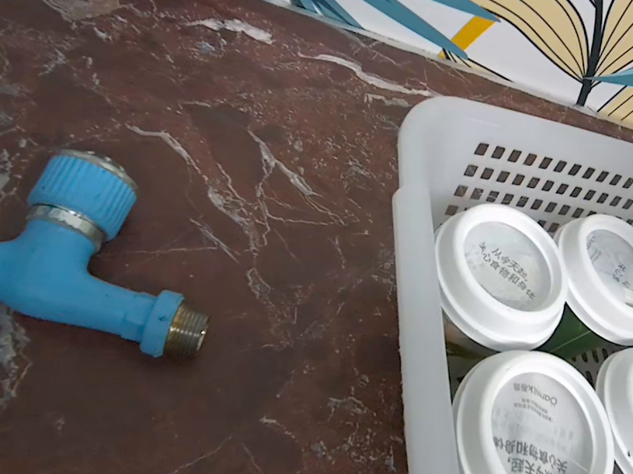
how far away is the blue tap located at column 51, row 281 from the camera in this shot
25.6 cm.
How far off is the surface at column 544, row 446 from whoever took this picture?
20.6 cm.
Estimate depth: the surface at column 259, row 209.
32.5 cm.
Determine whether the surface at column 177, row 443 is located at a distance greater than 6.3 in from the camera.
Yes.
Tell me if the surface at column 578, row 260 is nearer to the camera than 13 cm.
No.
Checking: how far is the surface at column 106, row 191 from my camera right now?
27.1 cm.
